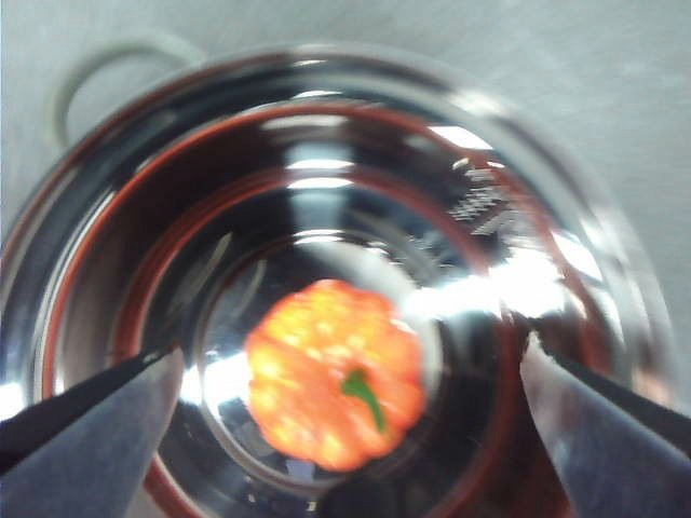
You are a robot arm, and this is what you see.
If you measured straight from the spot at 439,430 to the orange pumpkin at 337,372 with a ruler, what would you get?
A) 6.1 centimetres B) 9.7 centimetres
B
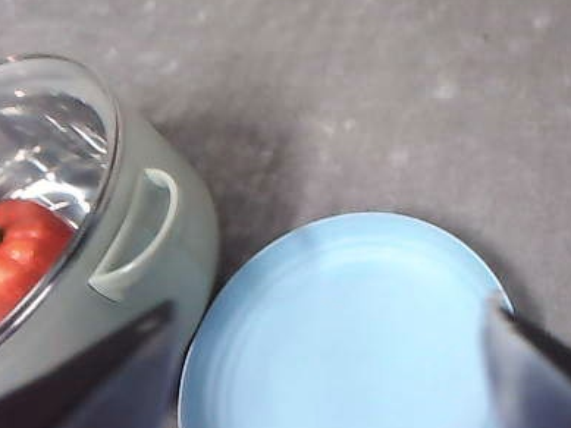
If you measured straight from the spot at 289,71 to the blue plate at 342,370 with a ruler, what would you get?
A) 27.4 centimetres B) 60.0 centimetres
A
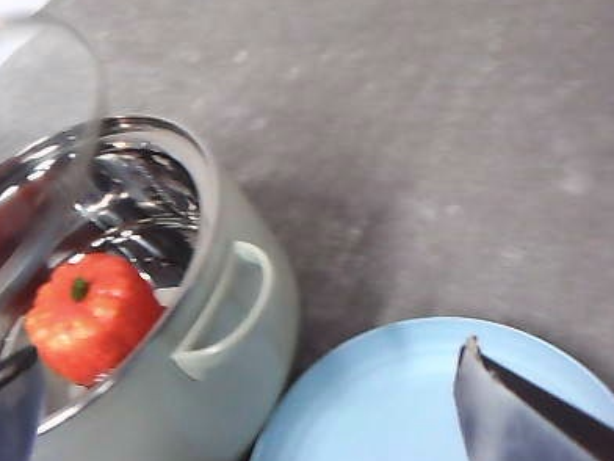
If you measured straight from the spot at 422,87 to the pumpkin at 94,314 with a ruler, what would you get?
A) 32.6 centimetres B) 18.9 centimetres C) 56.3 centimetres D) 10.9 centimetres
A
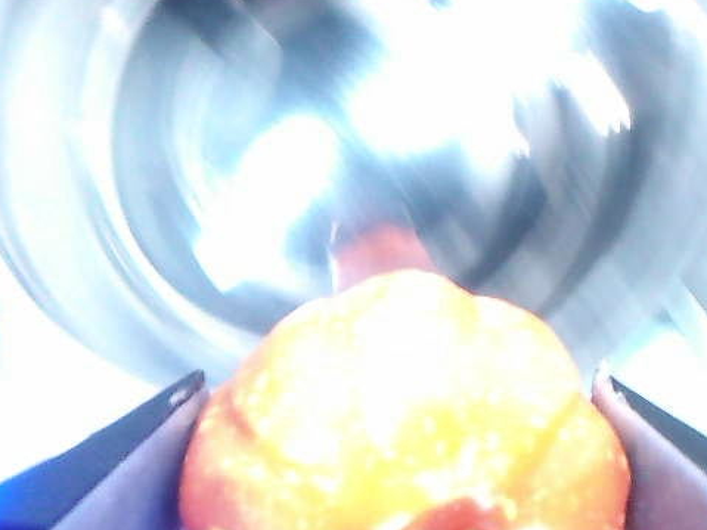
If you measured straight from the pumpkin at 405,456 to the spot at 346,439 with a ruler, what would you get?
0.8 centimetres
